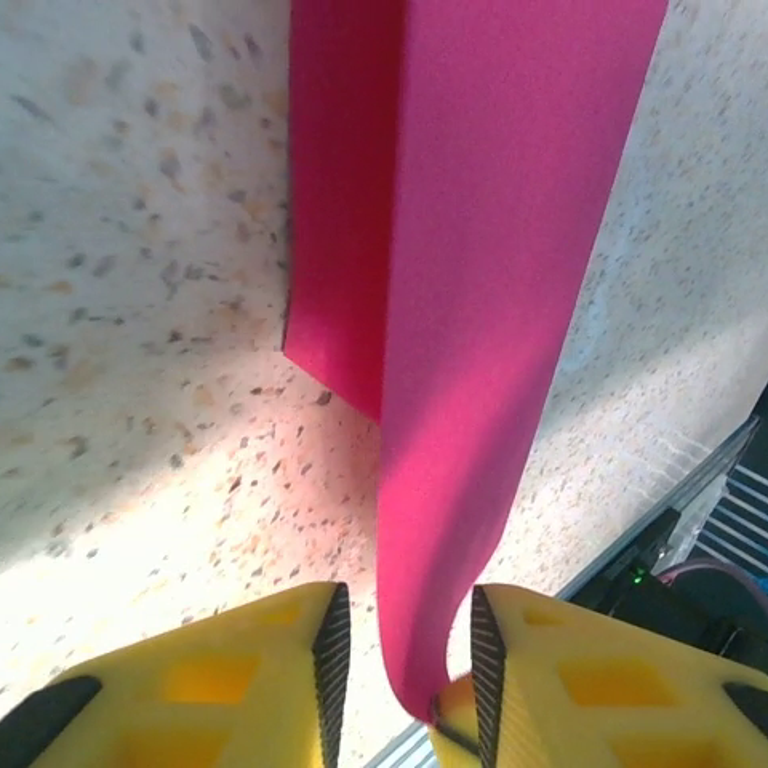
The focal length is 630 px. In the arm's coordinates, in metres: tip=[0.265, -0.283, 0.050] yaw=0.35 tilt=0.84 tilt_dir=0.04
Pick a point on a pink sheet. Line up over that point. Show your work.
Pink sheet: at (453, 188)
Where the gripper would land: (249, 470)
Gap right in the image ≈ 0.040 m
Gap up in the image ≈ 0.045 m
Image right, in the arm's axes = (cos(yaw), sin(yaw)) = (cos(0.35), sin(0.35)) = (0.939, 0.343)
Image up, in the arm's axes = (-sin(yaw), cos(yaw)) = (-0.343, 0.939)
Move = gap right · image right + gap up · image up = 0.040 · (0.939, 0.343) + 0.045 · (-0.343, 0.939) = (0.022, 0.056) m
Target = tip + move = (0.265, -0.283) + (0.022, 0.056) = (0.287, -0.227) m
Distance to move = √(0.022² + 0.056²) = 0.060 m
Lined up to begin with (within 0.02 m)? 0.060 ≥ 0.02, so no
